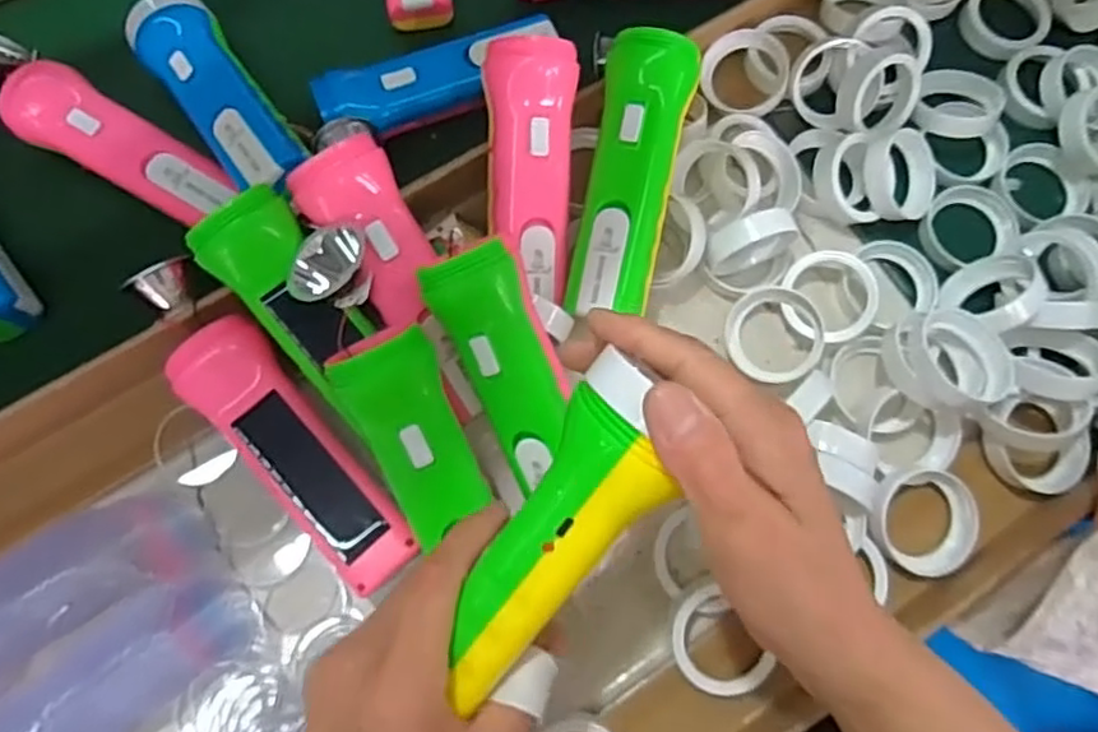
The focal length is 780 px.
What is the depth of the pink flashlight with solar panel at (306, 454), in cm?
40.5
